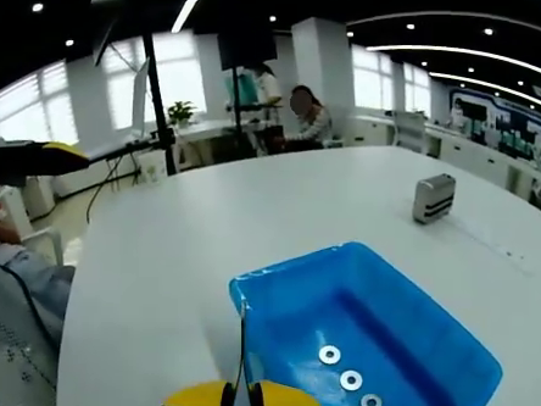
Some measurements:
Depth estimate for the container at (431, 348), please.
Close to 13.1 cm.
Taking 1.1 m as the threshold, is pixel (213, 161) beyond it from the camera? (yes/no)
yes
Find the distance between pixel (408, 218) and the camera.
Roughly 37.8 cm from the viewpoint.
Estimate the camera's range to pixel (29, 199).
About 260.4 cm.
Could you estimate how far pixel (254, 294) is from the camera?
The depth is 17.8 cm.
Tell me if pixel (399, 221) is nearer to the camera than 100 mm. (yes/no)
no
